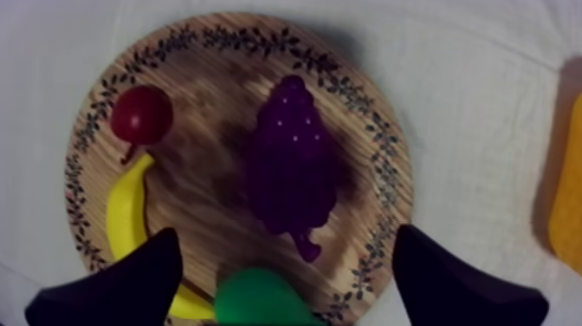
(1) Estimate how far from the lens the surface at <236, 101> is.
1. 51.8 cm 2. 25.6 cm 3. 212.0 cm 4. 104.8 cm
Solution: 2
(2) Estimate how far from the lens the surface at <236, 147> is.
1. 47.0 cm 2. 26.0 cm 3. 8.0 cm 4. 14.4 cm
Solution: 2
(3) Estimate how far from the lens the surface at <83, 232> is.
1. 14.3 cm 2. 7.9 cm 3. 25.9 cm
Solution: 3
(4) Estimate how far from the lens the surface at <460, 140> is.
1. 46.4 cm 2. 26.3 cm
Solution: 2
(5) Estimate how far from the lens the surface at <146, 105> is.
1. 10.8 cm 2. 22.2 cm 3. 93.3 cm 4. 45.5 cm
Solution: 2
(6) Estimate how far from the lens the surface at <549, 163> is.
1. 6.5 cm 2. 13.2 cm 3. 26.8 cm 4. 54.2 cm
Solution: 3
